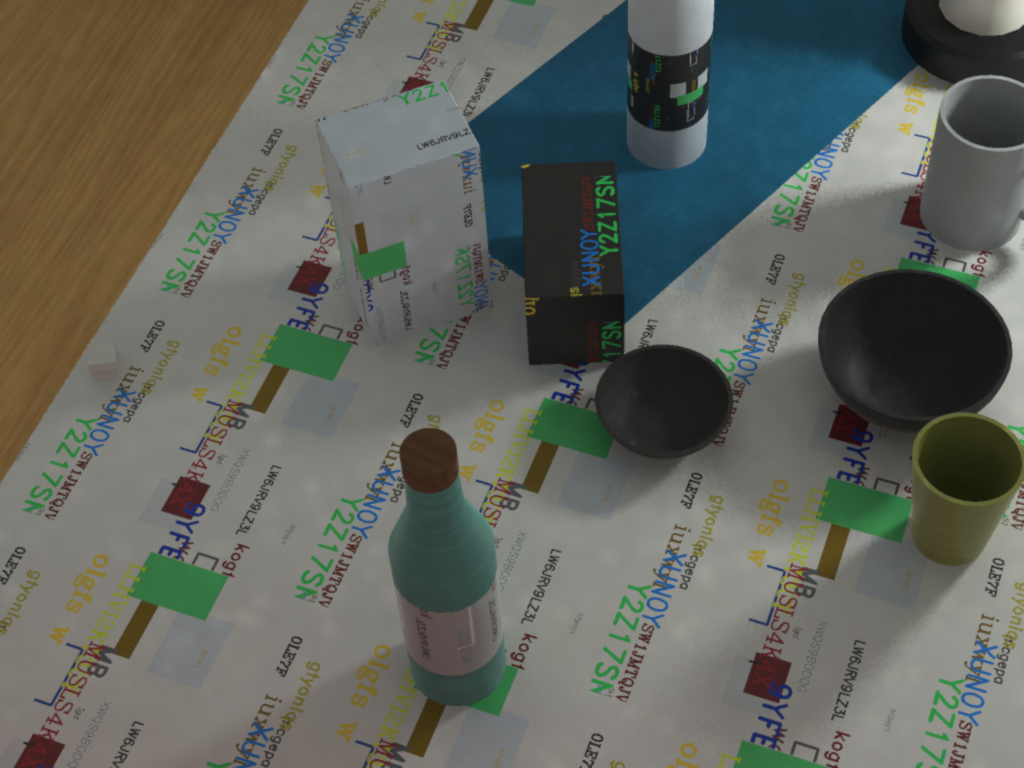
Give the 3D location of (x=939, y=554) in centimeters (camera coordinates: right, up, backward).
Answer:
(26.8, -10.7, -115.9)

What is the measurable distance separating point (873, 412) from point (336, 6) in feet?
1.94

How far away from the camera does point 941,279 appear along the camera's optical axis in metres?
1.25

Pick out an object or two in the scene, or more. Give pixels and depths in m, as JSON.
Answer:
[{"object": "bowl", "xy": [913, 348], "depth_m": 1.266}, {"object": "cup", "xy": [963, 473], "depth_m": 1.169}]

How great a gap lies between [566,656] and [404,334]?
0.905 ft

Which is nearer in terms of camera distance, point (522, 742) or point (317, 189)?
point (522, 742)

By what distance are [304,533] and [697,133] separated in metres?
0.42

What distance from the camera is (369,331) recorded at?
50.87 inches

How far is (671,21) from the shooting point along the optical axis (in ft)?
4.16

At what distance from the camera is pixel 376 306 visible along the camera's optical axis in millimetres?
1259

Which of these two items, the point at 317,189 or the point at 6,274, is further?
the point at 6,274

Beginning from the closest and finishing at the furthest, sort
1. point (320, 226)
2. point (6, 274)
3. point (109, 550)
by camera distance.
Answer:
point (109, 550)
point (320, 226)
point (6, 274)

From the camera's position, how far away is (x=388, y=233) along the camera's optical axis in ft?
3.96

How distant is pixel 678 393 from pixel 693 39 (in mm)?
247

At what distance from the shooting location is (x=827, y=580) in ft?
3.83

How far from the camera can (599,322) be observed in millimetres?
1240

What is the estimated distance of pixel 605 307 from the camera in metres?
1.23

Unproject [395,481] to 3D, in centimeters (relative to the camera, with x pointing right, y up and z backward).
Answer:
(-7.7, -6.5, -122.5)
